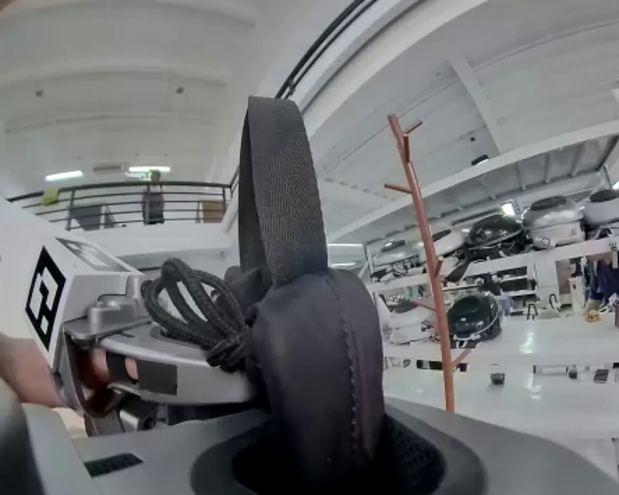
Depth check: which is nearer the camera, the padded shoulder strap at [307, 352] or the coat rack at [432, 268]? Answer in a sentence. It's the padded shoulder strap.
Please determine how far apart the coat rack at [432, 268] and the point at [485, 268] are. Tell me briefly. 0.4 meters or so.
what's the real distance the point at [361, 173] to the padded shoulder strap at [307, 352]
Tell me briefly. ~3.3 meters
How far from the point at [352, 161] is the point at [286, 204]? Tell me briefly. Looks like 3.0 meters.
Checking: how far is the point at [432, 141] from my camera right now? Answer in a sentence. I'd estimate 2.4 meters.
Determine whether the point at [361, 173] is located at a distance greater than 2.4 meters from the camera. Yes.
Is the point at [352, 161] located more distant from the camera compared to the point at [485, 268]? Yes.
